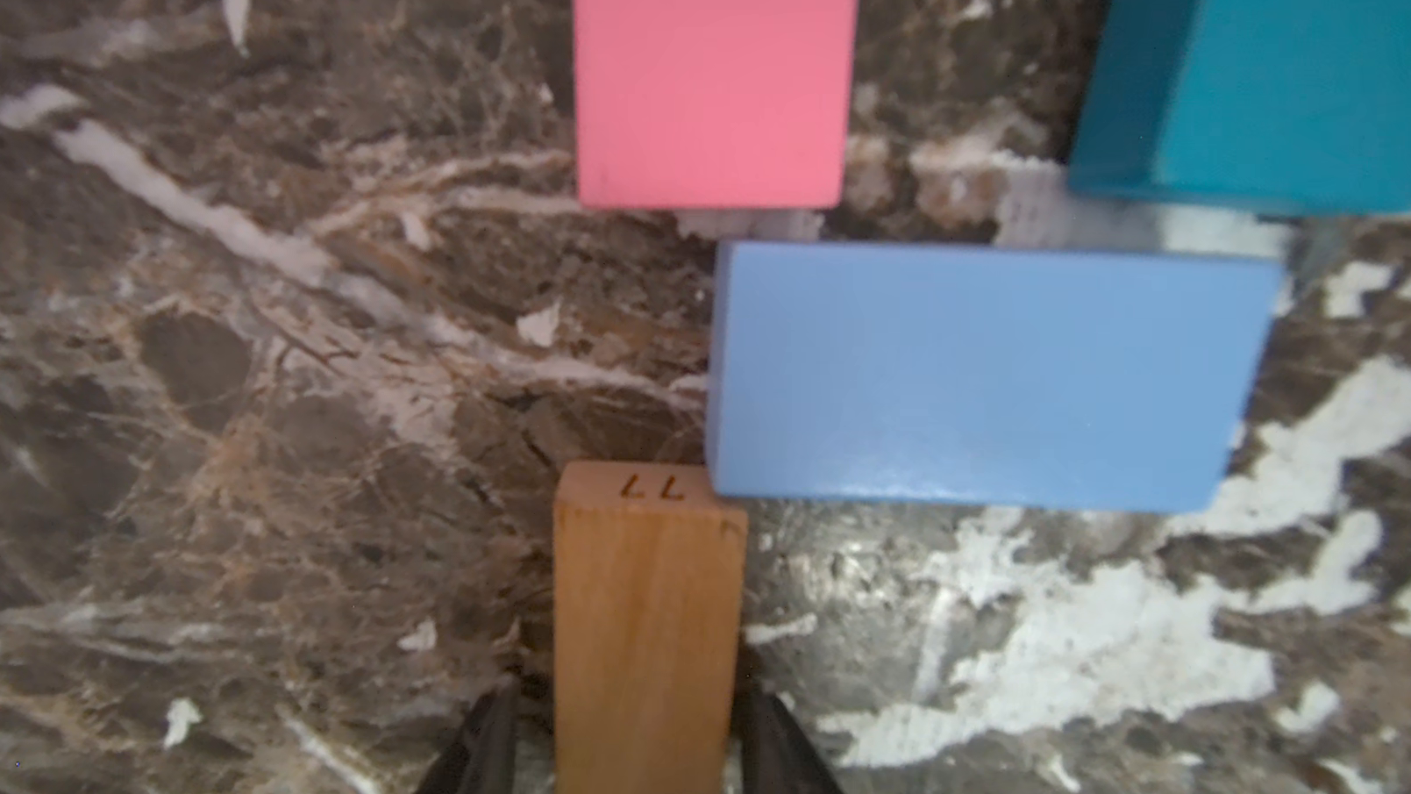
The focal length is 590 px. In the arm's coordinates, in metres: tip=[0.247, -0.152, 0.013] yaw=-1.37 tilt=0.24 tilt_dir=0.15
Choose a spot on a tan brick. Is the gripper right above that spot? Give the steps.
Tan brick: pixel (648, 690)
Spot straight below the gripper: (629, 726)
Gap right in the picture ≈ 0.003 m
Gap up in the picture ≈ 0.016 m
Picture right, in the arm's axes = (cos(yaw), sin(yaw)) = (cos(-1.37), sin(-1.37)) = (0.199, -0.980)
Picture up, in the arm's axes = (-sin(yaw), cos(yaw)) = (0.980, 0.199)
Move = gap right * picture right + gap up * picture up = 0.003 * (0.199, -0.980) + 0.016 * (0.980, 0.199) = (0.016, 0.000) m
Goal = tip + move = (0.247, -0.152) + (0.016, 0.000) = (0.263, -0.152) m
Distance to move = sqrt(0.016^2 + 0.000^2) = 0.016 m
Lined up (within 0.02 m)? 0.016 < 0.02, so yes
